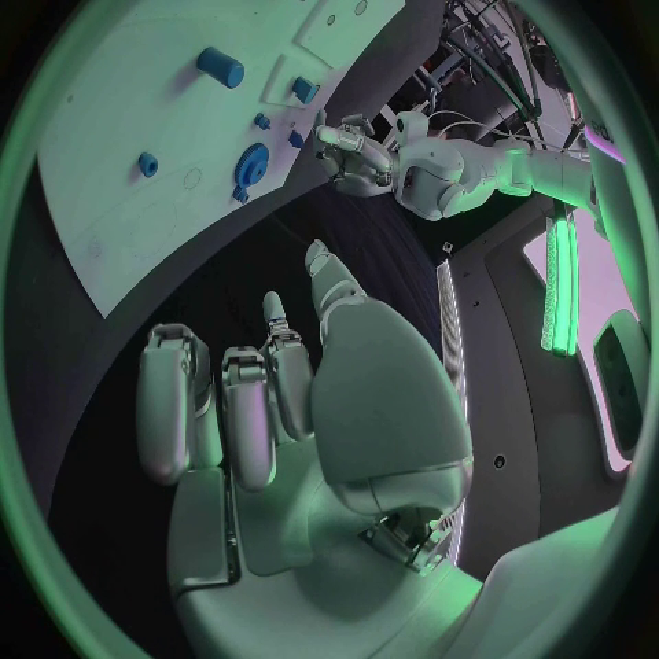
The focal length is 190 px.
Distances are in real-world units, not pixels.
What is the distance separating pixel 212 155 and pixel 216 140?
0.017 metres

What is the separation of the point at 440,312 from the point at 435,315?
0.235 metres

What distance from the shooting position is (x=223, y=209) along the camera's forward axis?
0.245 m

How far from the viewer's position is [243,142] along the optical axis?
6.95 inches

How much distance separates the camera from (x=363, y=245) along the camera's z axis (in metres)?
1.292

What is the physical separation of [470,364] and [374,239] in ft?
4.392

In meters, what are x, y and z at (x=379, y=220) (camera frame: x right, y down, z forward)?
(0.551, -0.867, 1.686)

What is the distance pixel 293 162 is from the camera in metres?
0.332

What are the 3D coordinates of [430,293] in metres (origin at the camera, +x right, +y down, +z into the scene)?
(1.338, -0.359, 2.101)

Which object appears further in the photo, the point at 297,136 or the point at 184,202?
the point at 297,136

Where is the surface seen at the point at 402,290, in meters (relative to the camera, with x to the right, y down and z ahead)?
(0.691, -0.270, 1.533)

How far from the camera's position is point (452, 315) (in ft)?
6.497

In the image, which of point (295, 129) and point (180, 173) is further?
point (295, 129)

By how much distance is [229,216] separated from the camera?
0.290 metres

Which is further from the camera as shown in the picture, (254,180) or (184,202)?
(254,180)

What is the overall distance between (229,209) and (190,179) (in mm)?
119

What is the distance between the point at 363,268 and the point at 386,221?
962mm

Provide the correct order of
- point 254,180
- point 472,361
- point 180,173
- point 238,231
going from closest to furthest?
1. point 180,173
2. point 254,180
3. point 238,231
4. point 472,361

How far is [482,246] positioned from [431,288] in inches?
44.63

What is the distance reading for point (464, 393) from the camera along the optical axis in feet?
4.481

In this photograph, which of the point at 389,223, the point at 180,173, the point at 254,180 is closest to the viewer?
the point at 180,173

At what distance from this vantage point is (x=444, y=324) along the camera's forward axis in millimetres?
2007

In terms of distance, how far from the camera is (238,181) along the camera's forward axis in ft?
0.712
